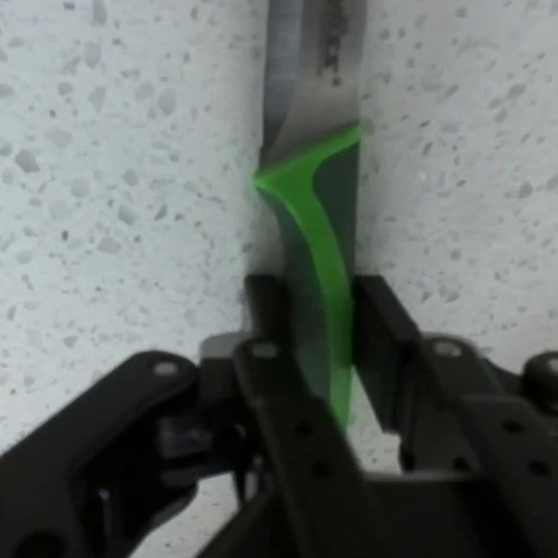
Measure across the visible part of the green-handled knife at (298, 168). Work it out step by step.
True span: about 2.1 cm
Opposite edges: (260, 167), (358, 171)
Span in the image = sqrt((358 - 260)^2 + (171 - 167)^2) = 98 px
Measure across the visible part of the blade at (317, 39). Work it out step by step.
True span: about 2.1 cm
Opposite edges: (268, 37), (362, 42)
Span in the image = sqrt((362 - 268)^2 + (42 - 37)^2) = 94 px
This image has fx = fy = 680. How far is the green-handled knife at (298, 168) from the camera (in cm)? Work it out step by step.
Distance = focal length * true span / span in the image = 680 * 2.1 / 98 = 14.6 cm
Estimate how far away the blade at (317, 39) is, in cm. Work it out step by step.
Distance = focal length * true span / span in the image = 680 * 2.1 / 94 = 15.2 cm
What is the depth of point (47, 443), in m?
0.100
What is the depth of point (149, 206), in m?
0.160
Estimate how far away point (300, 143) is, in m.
0.153
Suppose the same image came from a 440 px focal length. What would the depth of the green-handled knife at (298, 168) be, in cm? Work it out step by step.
Distance = focal length * true span / span in the image = 440 * 2.1 / 98 = 9.4 cm
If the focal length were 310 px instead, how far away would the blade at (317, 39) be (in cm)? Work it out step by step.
Distance = focal length * true span / span in the image = 310 * 2.1 / 94 = 6.9 cm
